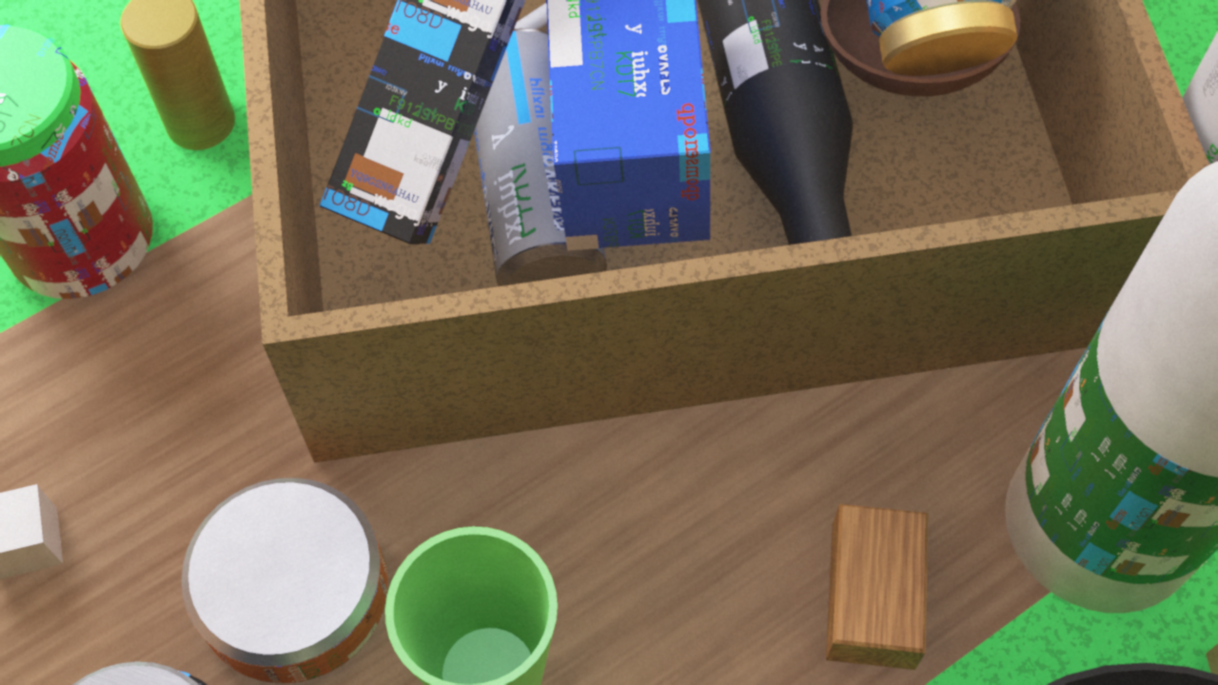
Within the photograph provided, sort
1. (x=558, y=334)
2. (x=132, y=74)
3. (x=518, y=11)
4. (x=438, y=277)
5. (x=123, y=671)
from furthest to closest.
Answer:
(x=132, y=74) > (x=438, y=277) > (x=518, y=11) > (x=558, y=334) > (x=123, y=671)

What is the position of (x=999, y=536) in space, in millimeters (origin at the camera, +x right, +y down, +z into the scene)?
(178, 88, 709)

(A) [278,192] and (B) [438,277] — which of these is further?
(B) [438,277]

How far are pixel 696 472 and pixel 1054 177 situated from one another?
0.810ft

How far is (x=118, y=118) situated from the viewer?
81.9 cm

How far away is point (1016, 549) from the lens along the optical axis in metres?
0.704

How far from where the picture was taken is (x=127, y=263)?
2.497 feet

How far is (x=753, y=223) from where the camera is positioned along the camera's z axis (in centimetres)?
78.4

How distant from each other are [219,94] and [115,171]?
86 mm

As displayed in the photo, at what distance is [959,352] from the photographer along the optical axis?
0.735 m

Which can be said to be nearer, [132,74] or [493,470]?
[493,470]

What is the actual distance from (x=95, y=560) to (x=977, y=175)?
0.468m

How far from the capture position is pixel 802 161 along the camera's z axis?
2.431 ft

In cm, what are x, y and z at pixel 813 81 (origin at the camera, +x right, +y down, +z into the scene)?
(9.8, -12.6, 75.2)

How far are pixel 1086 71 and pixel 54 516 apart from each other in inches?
20.68

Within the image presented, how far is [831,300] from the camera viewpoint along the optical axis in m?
0.667

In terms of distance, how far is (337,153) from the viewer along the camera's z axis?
0.804 meters
